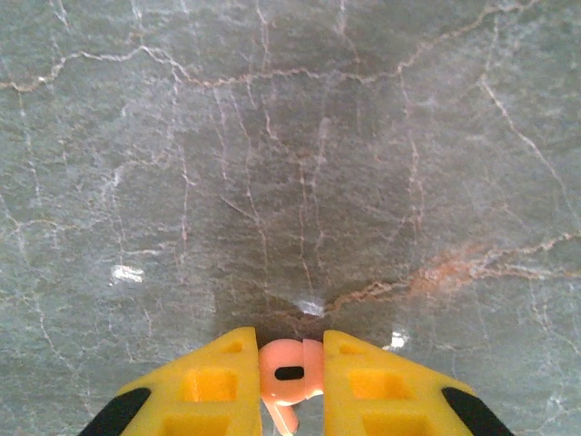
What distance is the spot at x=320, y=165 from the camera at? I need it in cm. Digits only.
7.9
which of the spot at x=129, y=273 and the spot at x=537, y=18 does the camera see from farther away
spot at x=129, y=273
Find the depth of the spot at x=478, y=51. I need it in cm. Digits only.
6.9
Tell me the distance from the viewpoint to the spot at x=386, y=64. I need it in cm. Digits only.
7.1
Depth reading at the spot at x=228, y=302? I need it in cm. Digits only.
9.2
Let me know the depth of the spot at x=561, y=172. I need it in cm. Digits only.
7.6
